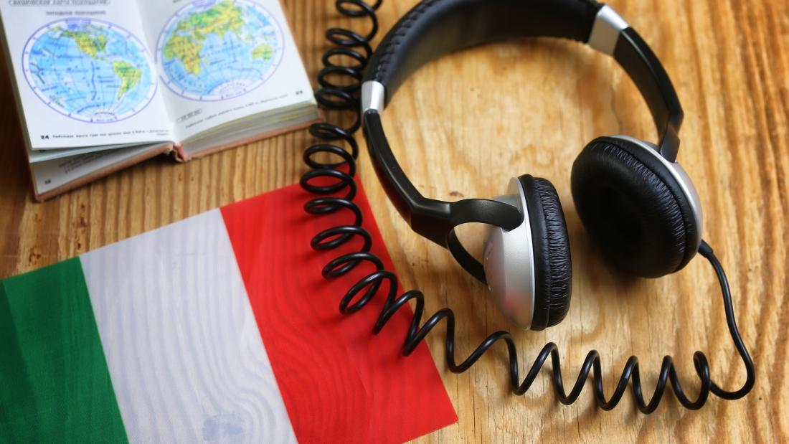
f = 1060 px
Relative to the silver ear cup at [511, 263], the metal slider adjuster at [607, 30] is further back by 10 centimetres.
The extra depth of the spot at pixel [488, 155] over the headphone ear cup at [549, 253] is 11 centimetres.
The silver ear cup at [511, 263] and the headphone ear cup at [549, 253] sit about 2 centimetres from each other.
